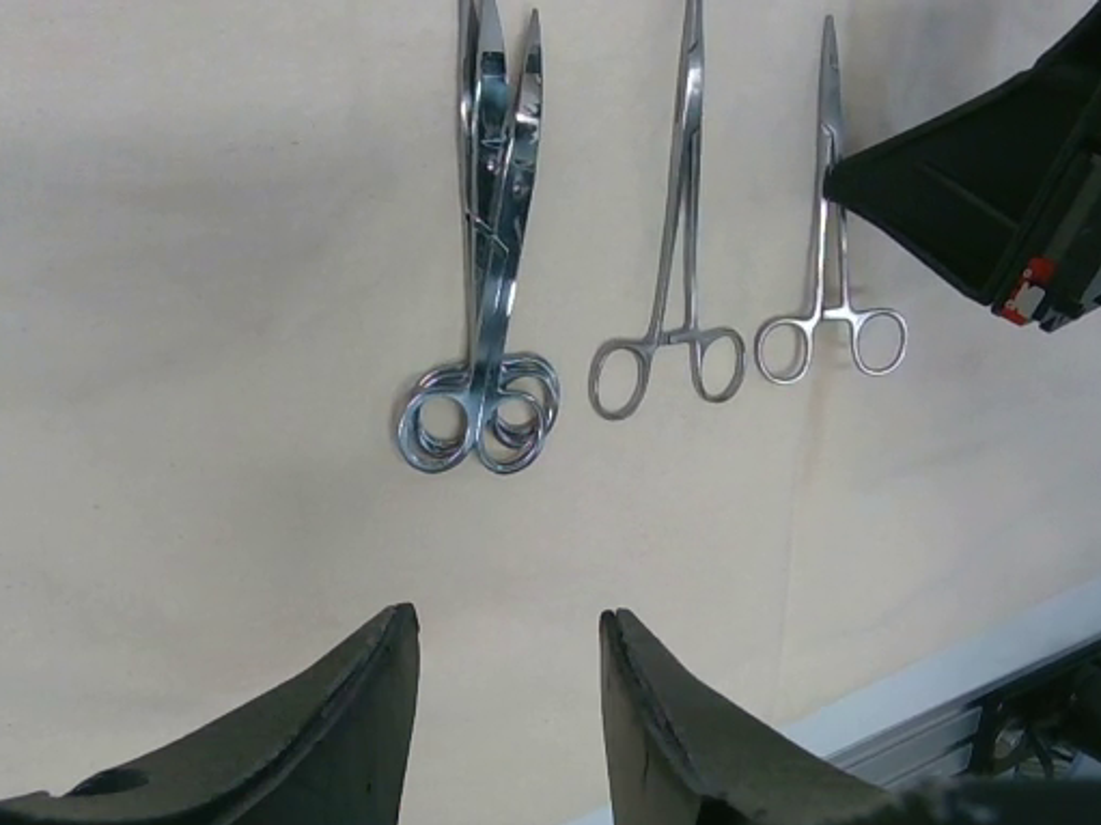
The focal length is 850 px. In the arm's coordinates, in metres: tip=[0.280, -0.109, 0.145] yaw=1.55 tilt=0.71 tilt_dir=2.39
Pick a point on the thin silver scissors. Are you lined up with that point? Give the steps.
Thin silver scissors: pixel (498, 123)
Spot straight below the gripper: (314, 444)
Gap right in the image: about 0.059 m
Gap up in the image: about 0.089 m
Image right, in the arm's axes = (cos(yaw), sin(yaw)) = (cos(1.55), sin(1.55)) = (0.021, 1.000)
Image up, in the arm's axes = (-sin(yaw), cos(yaw)) = (-1.000, 0.021)
Move = gap right * image right + gap up * image up = 0.059 * (0.021, 1.000) + 0.089 * (-1.000, 0.021) = (-0.088, 0.061) m
Target = tip + move = (0.280, -0.109) + (-0.088, 0.061) = (0.192, -0.048) m
Distance to move = sqrt((-0.088)^2 + 0.061^2) = 0.107 m
Lined up (within 0.02 m)? 0.107 >= 0.02, so no
